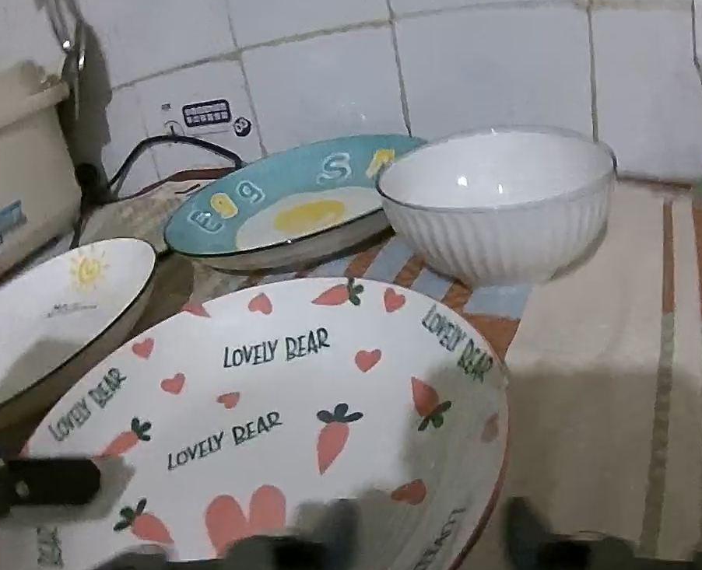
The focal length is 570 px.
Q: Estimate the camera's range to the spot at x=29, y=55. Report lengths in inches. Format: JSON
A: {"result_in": 24.2}
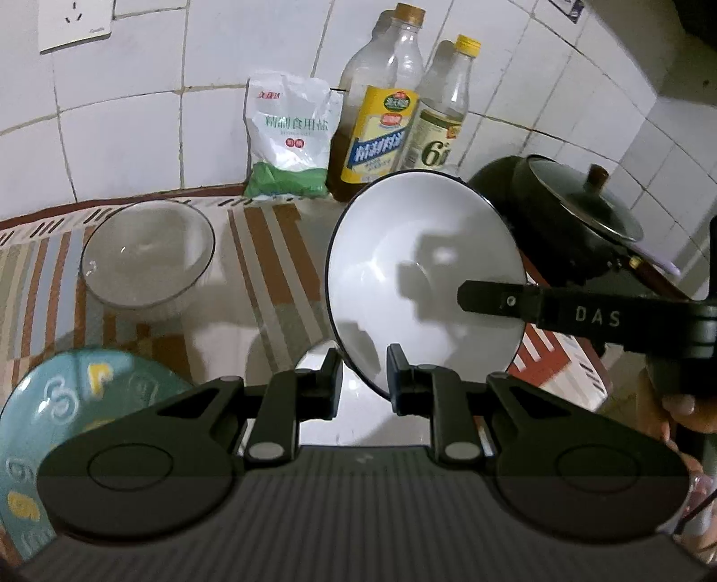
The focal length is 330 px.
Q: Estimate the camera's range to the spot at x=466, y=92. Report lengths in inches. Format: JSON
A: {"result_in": 14.7}
